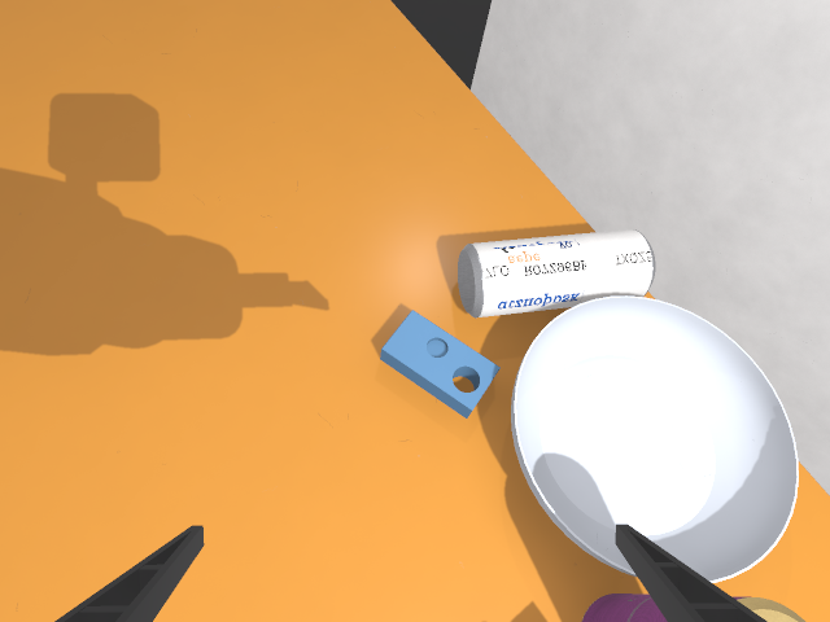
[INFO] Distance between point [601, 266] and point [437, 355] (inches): 5.1
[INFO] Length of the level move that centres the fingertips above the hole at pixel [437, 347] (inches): 5.5
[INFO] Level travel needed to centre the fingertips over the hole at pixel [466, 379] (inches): 4.9
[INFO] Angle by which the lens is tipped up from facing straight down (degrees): 27
